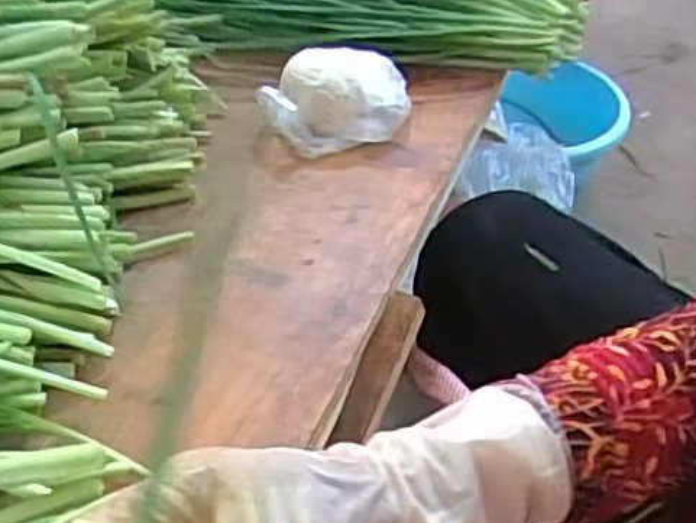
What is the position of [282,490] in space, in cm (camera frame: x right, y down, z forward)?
(-2.0, 7.1, 26.4)

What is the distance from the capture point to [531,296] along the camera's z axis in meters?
0.509

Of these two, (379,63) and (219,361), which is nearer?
(219,361)

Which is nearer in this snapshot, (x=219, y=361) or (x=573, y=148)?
(x=219, y=361)

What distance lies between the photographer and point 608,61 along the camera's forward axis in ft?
5.058

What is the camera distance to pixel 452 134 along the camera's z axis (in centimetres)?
57.2

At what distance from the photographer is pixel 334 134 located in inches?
21.61

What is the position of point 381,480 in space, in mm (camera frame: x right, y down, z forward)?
(11, 73, 281)

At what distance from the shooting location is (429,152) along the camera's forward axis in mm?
552

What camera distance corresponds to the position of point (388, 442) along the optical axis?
0.304 meters

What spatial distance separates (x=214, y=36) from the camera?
0.620m

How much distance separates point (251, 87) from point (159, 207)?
5.80 inches

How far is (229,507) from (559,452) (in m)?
0.127

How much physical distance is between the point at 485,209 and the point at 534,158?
0.599 m

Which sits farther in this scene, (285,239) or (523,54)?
(523,54)

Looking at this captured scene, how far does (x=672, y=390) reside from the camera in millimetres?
333

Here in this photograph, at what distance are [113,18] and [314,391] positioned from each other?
0.249m

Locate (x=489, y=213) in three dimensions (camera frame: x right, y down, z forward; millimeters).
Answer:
(90, -30, 542)

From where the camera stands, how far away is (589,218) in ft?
4.060

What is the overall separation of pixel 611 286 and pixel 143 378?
0.905 feet

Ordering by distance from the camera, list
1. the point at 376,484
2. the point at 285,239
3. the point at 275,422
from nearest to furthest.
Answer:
the point at 376,484, the point at 275,422, the point at 285,239

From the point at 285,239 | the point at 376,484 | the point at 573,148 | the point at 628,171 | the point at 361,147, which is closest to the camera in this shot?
the point at 376,484

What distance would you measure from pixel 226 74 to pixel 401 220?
207 mm
